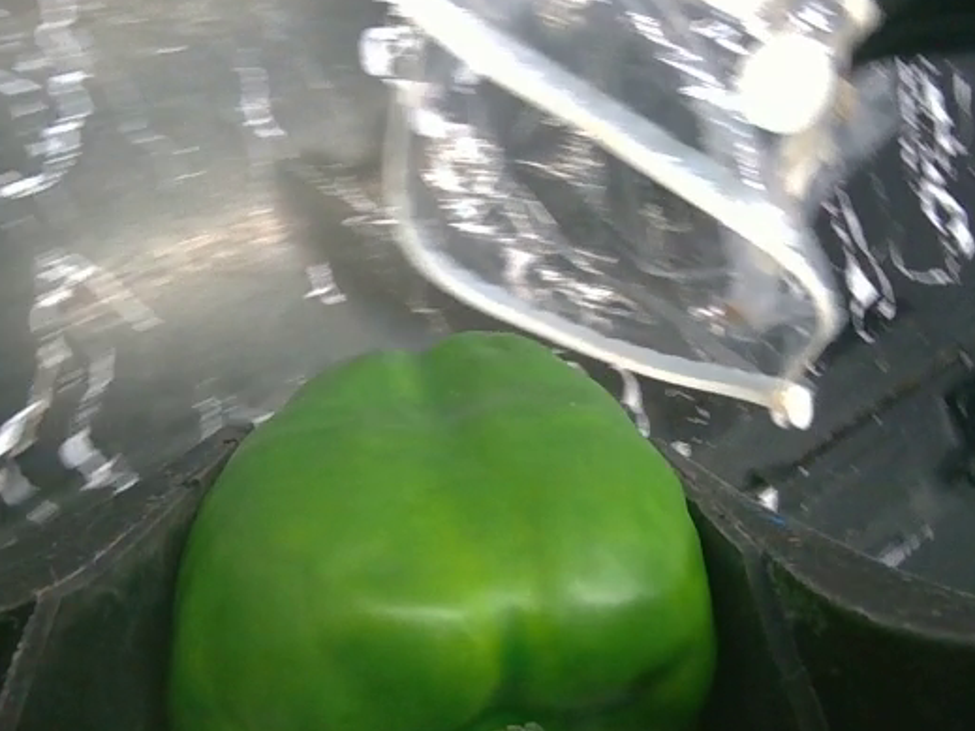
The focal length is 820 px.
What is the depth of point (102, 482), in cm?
27.2
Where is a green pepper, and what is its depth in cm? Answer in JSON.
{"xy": [444, 583], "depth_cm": 8.0}
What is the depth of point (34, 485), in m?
0.264
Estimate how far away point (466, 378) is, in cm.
11.7
